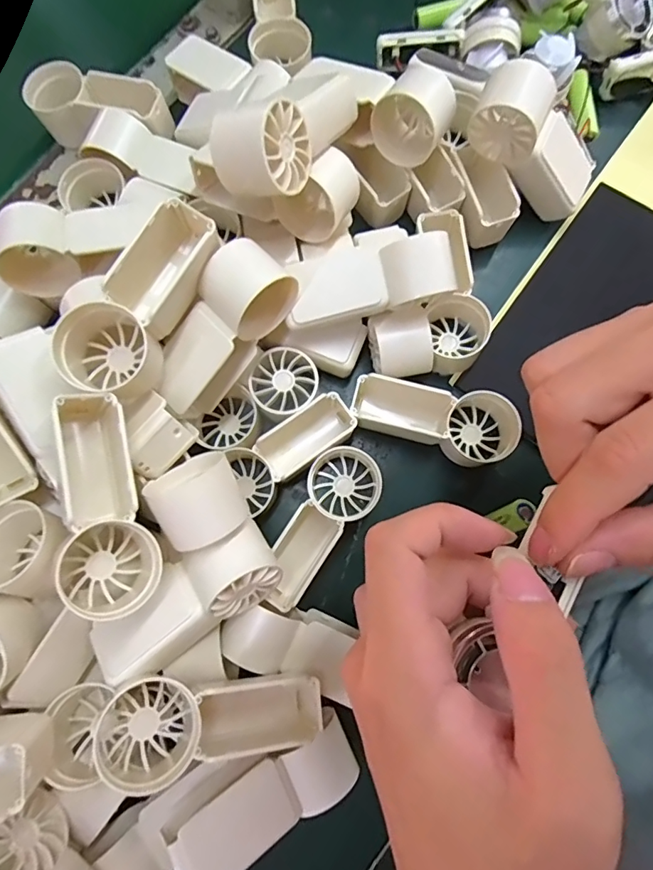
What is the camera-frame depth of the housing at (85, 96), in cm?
31.9
